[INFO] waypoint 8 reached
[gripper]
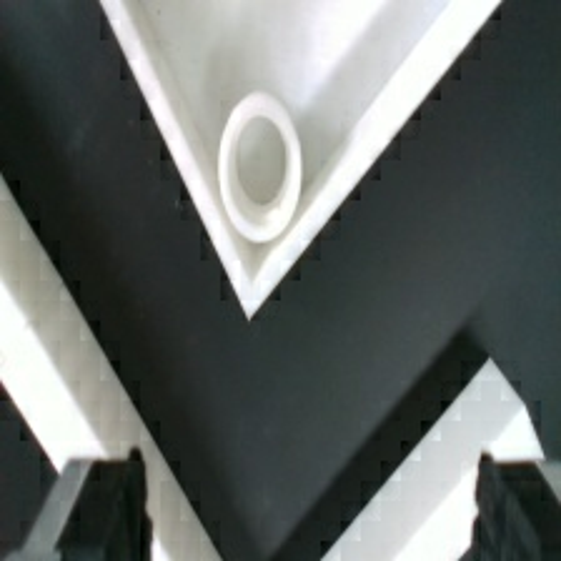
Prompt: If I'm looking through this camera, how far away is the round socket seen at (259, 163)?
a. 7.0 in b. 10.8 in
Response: a

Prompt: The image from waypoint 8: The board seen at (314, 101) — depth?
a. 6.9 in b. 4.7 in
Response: a

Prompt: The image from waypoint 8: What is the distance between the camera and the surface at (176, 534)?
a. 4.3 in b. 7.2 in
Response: b

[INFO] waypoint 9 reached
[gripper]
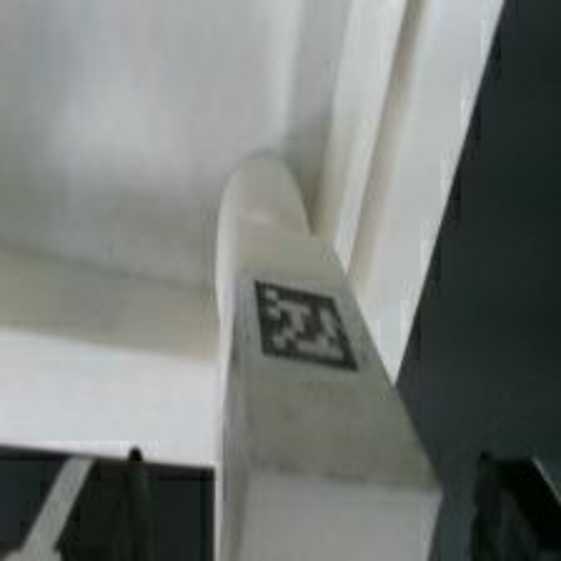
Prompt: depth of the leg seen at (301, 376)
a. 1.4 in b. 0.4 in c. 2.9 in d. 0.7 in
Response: c

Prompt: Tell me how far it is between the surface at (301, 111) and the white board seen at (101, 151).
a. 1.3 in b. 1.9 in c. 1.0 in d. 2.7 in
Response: d

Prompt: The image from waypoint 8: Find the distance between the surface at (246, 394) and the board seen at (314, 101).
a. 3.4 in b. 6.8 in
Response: a

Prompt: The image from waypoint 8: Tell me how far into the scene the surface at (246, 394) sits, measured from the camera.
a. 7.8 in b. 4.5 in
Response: a

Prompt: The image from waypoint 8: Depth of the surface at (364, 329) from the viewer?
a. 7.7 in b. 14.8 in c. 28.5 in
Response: a

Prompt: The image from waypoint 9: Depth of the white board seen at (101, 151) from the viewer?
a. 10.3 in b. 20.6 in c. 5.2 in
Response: c

